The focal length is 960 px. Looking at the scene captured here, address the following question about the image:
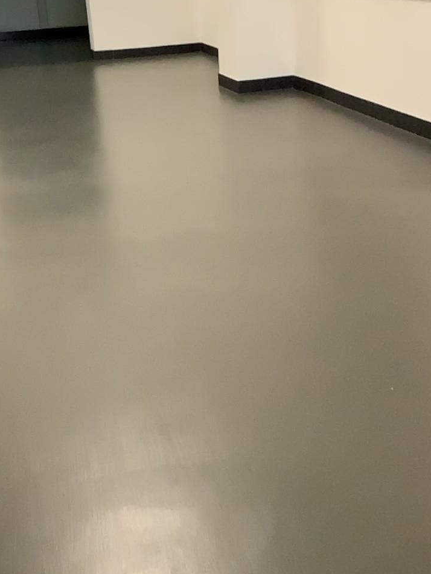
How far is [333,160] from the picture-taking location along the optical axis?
5004mm

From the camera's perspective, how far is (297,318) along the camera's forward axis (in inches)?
119

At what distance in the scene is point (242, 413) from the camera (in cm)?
243

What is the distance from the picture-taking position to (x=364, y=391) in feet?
8.23

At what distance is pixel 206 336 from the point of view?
2.93 metres

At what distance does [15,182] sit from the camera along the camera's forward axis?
4896 mm

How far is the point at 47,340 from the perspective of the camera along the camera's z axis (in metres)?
2.97

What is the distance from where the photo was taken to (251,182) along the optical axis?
465 cm

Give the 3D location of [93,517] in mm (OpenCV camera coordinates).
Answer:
(-258, 486, 2009)

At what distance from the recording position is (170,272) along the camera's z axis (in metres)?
3.50
